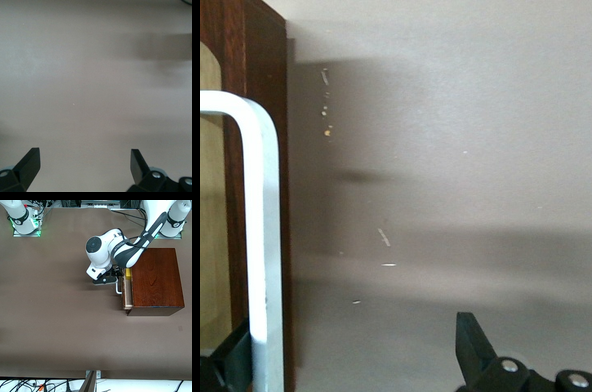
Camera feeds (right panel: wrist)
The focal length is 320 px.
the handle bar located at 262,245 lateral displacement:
left: 37 millimeters
